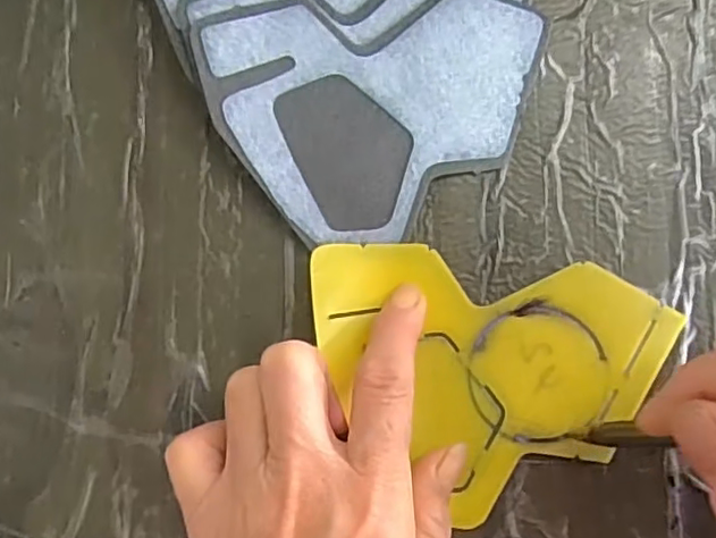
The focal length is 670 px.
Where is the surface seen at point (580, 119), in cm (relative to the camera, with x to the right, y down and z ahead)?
(8.3, -5.6, 25.1)

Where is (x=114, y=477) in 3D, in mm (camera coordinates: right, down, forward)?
(-90, 77, 249)

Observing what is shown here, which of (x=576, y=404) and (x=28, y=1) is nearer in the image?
(x=576, y=404)

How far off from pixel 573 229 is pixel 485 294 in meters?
0.040

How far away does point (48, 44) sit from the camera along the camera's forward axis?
26.5cm

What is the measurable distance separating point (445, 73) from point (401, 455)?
13.6cm

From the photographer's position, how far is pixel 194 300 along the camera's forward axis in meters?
0.254

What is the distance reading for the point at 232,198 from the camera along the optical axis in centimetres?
25.6

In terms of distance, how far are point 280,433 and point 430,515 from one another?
0.185 feet

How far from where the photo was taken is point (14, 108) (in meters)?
0.264

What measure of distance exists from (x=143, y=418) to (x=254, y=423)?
6.2cm

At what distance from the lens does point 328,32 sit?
9.65 inches

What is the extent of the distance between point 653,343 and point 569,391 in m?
0.034

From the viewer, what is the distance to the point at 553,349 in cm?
24.0

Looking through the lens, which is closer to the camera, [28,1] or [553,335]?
[553,335]

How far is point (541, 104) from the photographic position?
0.827 ft

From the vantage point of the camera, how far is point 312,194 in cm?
24.8

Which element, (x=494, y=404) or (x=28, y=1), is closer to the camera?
(x=494, y=404)

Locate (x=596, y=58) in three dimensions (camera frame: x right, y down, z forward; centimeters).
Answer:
(9.0, -7.9, 25.2)

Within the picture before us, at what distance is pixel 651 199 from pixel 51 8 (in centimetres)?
24.3

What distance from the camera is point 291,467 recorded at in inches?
7.92
